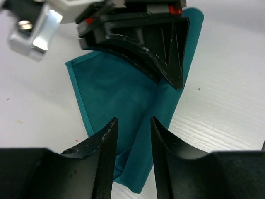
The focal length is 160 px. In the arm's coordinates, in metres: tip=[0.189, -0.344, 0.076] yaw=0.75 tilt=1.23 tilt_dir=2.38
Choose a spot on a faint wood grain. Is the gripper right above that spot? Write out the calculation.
Faint wood grain: at (223, 91)
Where the gripper would land: (139, 129)
Offset right in the picture ≈ 0.112 m
Offset up in the picture ≈ 0.051 m
Picture right, in the arm's axes = (cos(yaw), sin(yaw)) = (cos(0.75), sin(0.75)) = (0.732, 0.682)
Picture up, in the arm's axes = (-sin(yaw), cos(yaw)) = (-0.682, 0.732)
Move = offset right · picture right + offset up · picture up = 0.112 · (0.732, 0.682) + 0.051 · (-0.682, 0.732) = (0.047, 0.114) m
New position = tip + move = (0.189, -0.344) + (0.047, 0.114) = (0.236, -0.230) m
Distance to move = √(0.047² + 0.114²) = 0.123 m
Lined up (within 0.02 m)? 0.123 ≥ 0.02, so no
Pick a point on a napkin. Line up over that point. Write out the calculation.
Napkin: at (116, 95)
Where the gripper would land: (139, 129)
Offset right in the picture ≈ -0.037 m
Offset up in the picture ≈ 0.053 m
Picture right, in the arm's axes = (cos(yaw), sin(yaw)) = (cos(0.75), sin(0.75)) = (0.732, 0.682)
Picture up, in the arm's axes = (-sin(yaw), cos(yaw)) = (-0.682, 0.732)
Move = offset right · picture right + offset up · picture up = -0.037 · (0.732, 0.682) + 0.053 · (-0.682, 0.732) = (-0.063, 0.014) m
New position = tip + move = (0.189, -0.344) + (-0.063, 0.014) = (0.126, -0.330) m
Distance to move = √((-0.063)² + 0.014²) = 0.065 m
Lined up to begin with (within 0.02 m)? 0.065 ≥ 0.02, so no
